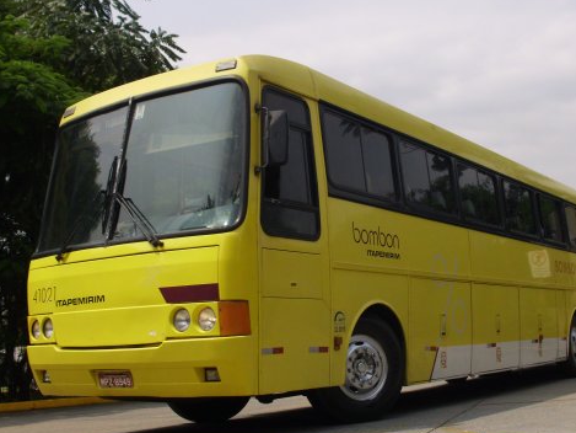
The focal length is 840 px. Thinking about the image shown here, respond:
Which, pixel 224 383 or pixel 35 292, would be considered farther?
pixel 35 292

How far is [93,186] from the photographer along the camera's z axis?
8.04m

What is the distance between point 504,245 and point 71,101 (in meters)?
7.77

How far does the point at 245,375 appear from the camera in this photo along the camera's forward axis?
681cm

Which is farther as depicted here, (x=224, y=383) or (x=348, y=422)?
(x=348, y=422)

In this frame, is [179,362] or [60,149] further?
[60,149]

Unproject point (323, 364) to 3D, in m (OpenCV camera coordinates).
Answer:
(0.32, 1.34, 7.64)

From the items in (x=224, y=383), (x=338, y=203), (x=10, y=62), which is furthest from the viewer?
(x=10, y=62)

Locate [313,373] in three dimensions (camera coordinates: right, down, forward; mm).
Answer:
(231, 1397, 7518)

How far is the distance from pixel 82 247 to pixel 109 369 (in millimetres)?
1183

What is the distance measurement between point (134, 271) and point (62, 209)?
151 centimetres

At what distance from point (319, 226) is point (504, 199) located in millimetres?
5449

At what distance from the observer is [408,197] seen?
31.3 ft

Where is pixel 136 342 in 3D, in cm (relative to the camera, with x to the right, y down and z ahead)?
(-128, 106, 720)

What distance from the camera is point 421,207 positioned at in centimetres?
978

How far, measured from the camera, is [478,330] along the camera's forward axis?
1081 cm

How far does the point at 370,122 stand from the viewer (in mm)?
9133

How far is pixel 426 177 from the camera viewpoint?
398 inches

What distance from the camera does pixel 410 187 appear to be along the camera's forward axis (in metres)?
9.66

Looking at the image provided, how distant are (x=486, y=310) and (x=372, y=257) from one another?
3.20 m

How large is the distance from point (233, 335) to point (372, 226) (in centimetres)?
245

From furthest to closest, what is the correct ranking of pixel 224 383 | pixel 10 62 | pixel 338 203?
1. pixel 10 62
2. pixel 338 203
3. pixel 224 383

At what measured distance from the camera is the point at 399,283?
9.07 meters
